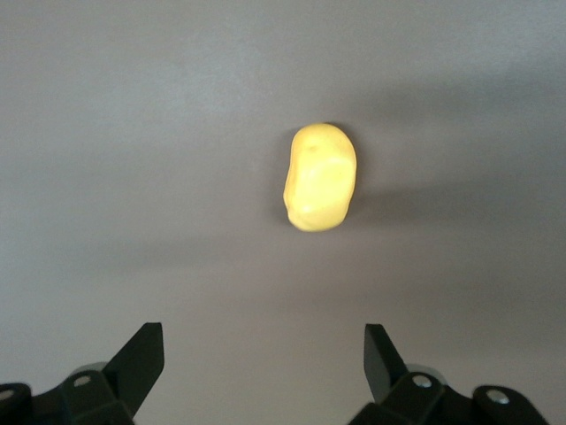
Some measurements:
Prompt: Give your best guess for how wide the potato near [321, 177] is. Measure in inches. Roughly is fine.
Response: It measures about 2 in.

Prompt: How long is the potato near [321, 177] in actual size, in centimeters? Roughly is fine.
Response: Around 9 cm, longest side.

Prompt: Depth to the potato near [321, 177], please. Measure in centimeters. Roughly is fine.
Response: About 26 cm.

